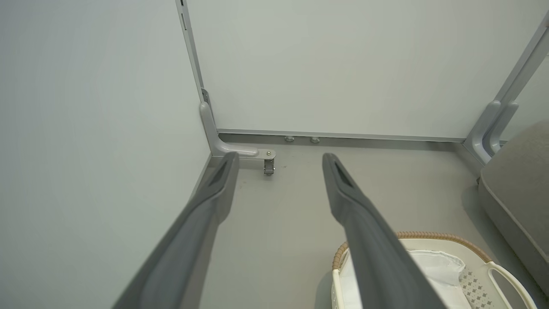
### Distance, the point at 487,210 to the point at 242,235, in cm?
65.2 centimeters

### How far does the camera sit from the point at 487,210, in cm?
53.0 centimeters

### For this photo, is the point at 104,53 or the point at 227,180 closer to the camera?
the point at 227,180

### Does the point at 81,83 lie farther from the camera than the point at 242,235?
no

### Need the closer of the point at 263,22 and the point at 46,26 to the camera.
the point at 46,26

